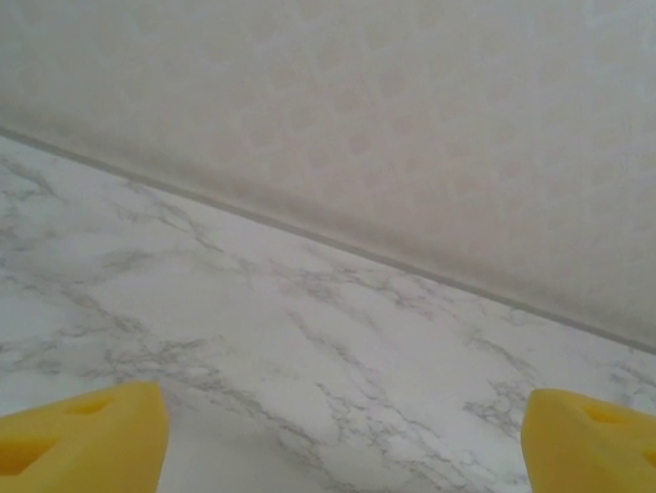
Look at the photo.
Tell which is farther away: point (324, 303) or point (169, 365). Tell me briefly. Looks like point (324, 303).
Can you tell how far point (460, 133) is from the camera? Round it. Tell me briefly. Roughly 0.50 m from the viewpoint.
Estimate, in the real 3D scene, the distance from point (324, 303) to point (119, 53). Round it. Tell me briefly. roughly 0.31 m
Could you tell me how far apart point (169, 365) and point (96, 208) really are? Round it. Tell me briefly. Just about 0.18 m.
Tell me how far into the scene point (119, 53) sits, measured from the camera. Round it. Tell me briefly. Somewhere near 0.47 m.
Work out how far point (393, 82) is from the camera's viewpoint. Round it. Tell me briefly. Depth: 0.47 m.
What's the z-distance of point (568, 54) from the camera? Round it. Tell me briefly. 0.44 m from the camera.
